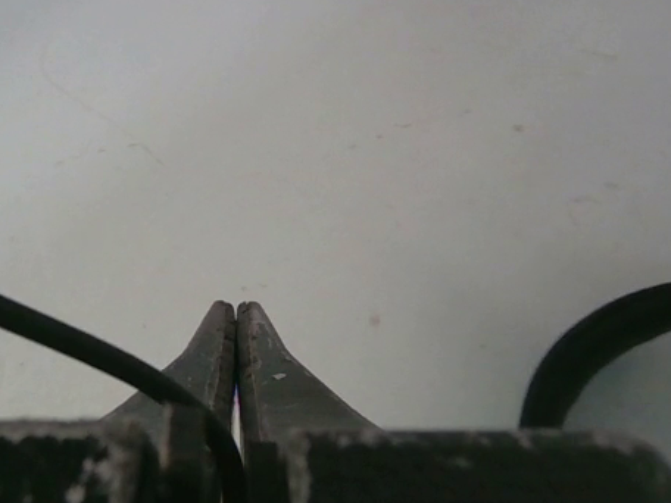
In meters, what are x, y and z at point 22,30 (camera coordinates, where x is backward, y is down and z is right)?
(-0.432, -0.163, -0.229)

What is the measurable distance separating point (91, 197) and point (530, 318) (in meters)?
0.23

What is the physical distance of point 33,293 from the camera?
12.25 inches

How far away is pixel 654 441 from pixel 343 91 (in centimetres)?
23.1

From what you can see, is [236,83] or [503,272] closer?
[503,272]

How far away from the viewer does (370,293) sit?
0.989 ft

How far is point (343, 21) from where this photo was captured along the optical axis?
40.6 cm

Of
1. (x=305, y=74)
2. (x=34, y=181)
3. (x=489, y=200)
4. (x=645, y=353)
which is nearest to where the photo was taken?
(x=645, y=353)

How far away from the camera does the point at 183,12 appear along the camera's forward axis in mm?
425

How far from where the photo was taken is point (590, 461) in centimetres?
3.5

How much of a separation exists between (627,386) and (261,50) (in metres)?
0.27

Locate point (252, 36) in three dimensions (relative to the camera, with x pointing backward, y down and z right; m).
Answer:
(-0.406, -0.140, -0.055)

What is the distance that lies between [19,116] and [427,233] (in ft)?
0.88

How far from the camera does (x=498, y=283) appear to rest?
0.989 ft

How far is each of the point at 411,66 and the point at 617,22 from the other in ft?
0.39

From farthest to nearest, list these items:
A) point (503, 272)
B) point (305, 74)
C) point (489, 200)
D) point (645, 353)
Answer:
point (305, 74) → point (489, 200) → point (503, 272) → point (645, 353)

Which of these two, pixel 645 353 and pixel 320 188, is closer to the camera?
pixel 645 353

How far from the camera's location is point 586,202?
322mm

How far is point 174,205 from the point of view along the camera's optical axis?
336 millimetres

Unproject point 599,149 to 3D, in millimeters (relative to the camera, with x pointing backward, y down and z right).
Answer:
(-339, -51, 130)

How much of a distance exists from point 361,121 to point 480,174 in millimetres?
72

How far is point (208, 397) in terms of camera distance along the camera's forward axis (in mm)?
88

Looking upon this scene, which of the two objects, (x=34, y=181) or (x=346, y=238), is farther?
(x=34, y=181)
